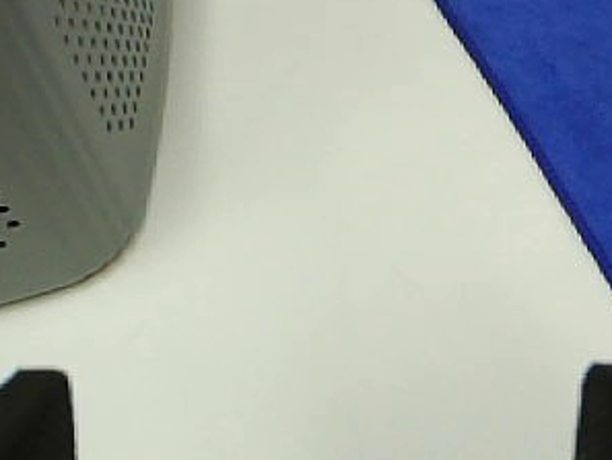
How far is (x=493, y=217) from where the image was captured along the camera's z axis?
44.3 cm

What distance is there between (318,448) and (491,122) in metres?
0.176

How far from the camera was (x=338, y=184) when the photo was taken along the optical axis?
47.2 centimetres

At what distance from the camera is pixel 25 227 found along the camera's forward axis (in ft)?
1.385

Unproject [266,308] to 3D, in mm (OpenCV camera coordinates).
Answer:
(-17, 33, 439)

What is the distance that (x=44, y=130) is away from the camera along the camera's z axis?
0.391m

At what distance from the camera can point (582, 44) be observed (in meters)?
0.491

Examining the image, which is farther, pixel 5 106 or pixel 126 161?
pixel 126 161

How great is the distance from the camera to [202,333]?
1.437 ft

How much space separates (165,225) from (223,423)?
0.109 metres

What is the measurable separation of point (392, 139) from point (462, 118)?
0.114 ft

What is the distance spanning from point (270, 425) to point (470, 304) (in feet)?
0.311

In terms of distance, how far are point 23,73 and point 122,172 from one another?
9.0 centimetres

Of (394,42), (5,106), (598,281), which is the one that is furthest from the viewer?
(394,42)

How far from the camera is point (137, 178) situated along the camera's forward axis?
0.474 meters

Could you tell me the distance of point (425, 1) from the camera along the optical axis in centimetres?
53.5

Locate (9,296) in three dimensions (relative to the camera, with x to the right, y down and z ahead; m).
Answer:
(-0.132, 0.029, 0.457)

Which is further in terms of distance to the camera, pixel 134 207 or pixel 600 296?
pixel 134 207

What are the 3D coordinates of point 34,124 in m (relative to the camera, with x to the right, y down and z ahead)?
(-0.103, -0.040, 0.386)

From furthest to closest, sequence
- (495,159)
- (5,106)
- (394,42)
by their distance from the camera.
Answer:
(394,42) > (495,159) > (5,106)

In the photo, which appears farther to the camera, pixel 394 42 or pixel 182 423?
pixel 394 42

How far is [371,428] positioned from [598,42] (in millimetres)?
224

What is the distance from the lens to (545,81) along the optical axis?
48.1 centimetres
